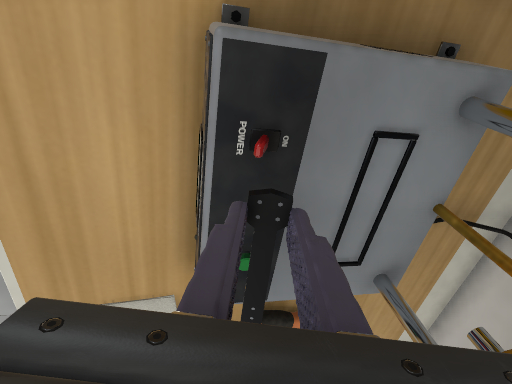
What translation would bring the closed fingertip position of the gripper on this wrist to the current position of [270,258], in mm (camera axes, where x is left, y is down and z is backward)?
(-3, 31, -19)

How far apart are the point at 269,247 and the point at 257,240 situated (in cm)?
1.1

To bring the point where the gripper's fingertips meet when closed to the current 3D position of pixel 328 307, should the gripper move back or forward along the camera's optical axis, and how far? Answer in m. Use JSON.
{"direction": "back", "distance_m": 0.106}

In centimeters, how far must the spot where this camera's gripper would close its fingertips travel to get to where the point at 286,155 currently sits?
7.9

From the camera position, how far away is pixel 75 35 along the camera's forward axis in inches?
9.58

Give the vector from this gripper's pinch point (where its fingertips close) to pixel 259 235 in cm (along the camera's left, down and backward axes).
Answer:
(0.5, 1.2, -0.7)

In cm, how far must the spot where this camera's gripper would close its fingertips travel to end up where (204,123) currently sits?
10.5

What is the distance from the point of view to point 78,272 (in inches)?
14.76

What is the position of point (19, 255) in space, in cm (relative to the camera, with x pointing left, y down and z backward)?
(27.8, 7.5, -34.5)

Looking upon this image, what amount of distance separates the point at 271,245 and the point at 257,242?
1.1 centimetres

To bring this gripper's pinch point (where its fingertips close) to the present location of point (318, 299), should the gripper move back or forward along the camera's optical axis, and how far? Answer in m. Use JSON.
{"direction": "back", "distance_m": 0.101}

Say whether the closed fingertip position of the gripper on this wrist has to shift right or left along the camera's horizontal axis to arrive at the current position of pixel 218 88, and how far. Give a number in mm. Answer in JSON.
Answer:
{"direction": "left", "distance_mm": 36}

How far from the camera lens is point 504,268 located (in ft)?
0.863

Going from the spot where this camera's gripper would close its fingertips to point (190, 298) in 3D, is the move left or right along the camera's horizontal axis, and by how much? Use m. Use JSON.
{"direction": "left", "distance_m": 0.030}

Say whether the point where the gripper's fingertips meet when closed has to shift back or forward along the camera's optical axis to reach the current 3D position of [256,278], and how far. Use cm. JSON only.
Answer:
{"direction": "forward", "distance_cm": 3.3}

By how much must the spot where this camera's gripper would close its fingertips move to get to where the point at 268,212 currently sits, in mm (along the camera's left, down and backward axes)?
(-1, -6, 6)

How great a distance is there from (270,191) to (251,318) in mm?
142

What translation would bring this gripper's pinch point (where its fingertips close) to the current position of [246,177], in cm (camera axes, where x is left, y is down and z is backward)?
(1.7, -3.3, -6.0)

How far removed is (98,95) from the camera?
27.1cm

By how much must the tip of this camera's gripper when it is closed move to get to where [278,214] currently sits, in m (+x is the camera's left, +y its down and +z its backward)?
(-0.008, -0.005, 0.005)
